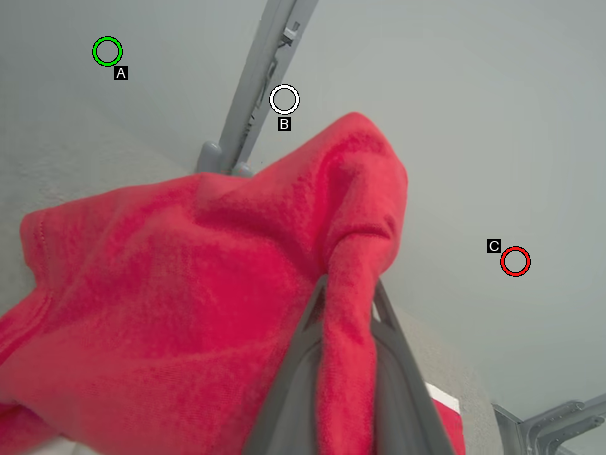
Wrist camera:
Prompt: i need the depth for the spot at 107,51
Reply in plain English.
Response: Roughly 0.62 meters.

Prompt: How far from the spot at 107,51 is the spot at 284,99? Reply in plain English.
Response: Approximately 0.34 meters.

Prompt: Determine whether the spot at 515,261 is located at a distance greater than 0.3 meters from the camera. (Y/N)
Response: Y

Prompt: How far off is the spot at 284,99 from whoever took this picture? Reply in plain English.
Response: Estimated at 0.56 meters.

